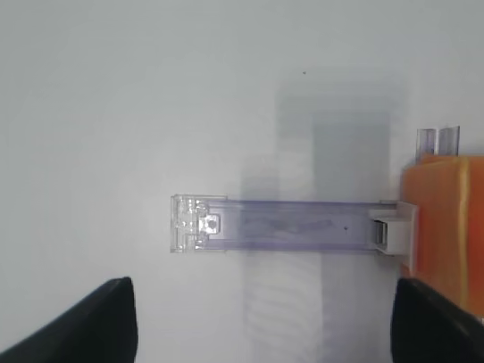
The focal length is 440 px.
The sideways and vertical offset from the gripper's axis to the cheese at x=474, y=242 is 4.0 inches right and 1.1 inches down.
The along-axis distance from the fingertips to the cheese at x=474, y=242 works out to 3.3 inches.
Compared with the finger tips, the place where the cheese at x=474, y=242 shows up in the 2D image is higher.
